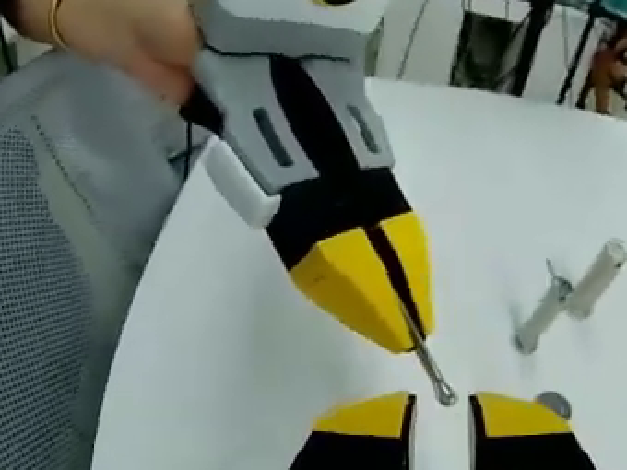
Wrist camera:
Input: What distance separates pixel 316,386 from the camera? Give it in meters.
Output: ~0.214 m
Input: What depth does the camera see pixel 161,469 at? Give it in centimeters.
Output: ~17.6 cm
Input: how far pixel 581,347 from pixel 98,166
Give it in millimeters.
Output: ~385 mm
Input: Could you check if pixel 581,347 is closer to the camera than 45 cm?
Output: yes
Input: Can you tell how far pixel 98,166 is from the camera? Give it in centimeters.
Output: ~27.9 cm
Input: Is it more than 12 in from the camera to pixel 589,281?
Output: no
